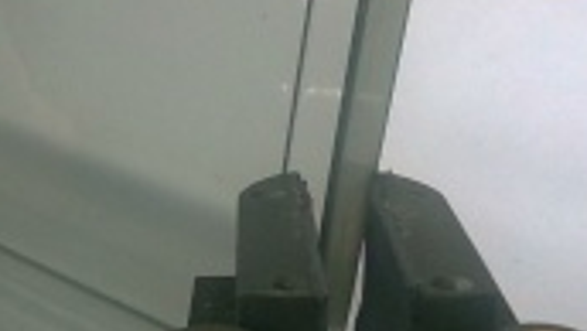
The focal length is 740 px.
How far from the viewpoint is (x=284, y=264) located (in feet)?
0.271

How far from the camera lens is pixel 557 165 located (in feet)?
0.608

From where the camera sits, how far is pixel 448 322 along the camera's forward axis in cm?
7.7

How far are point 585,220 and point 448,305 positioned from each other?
4.29 inches

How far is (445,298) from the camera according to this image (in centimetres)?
7.7

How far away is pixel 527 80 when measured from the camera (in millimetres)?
207

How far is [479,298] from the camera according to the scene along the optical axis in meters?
0.077

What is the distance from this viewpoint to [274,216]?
9.4 cm

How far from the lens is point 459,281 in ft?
0.260

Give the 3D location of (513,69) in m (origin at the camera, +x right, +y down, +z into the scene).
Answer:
(0.061, -0.026, 0.211)

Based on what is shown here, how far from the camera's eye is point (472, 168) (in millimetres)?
190

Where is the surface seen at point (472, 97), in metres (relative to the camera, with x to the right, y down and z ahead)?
(0.049, -0.018, 0.206)

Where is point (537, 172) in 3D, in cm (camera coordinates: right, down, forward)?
(6.0, 0.2, 18.5)
